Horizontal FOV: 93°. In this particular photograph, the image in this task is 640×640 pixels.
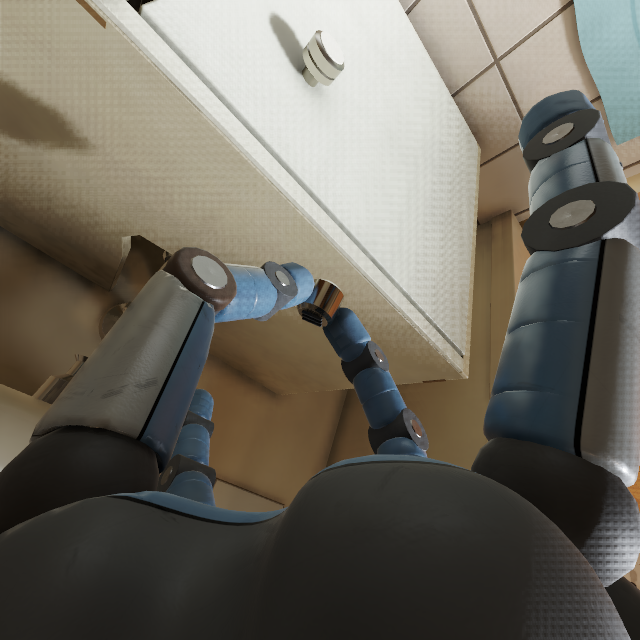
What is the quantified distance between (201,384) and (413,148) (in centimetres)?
49.7

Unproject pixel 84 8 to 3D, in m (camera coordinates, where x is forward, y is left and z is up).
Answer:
(0.165, 0.129, 0.171)

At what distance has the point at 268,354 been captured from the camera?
47.4cm

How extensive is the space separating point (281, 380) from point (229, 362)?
104mm

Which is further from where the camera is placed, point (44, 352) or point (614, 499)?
point (44, 352)

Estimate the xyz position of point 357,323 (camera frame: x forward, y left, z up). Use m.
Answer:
(0.169, -0.021, -0.002)

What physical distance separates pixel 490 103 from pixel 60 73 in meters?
0.68

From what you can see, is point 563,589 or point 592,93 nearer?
point 563,589

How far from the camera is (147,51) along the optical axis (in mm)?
174

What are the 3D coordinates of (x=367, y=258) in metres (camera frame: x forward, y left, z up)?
(0.268, -0.042, 0.055)

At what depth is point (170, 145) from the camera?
8.62 inches

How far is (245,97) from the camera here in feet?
0.69

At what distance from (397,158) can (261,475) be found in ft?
1.87

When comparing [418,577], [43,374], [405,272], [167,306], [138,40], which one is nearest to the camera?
[418,577]

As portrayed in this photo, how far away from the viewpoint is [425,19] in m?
0.52

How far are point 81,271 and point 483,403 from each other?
0.67 m

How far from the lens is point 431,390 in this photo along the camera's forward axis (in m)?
0.60

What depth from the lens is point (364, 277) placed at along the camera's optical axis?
0.27 meters

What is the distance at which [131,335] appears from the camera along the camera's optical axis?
6.6 centimetres

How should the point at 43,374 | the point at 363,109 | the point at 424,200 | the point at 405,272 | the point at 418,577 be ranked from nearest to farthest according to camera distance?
the point at 418,577 → the point at 405,272 → the point at 363,109 → the point at 424,200 → the point at 43,374

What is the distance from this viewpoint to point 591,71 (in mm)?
502

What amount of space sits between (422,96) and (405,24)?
0.451ft

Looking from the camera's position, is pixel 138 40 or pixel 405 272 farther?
pixel 405 272
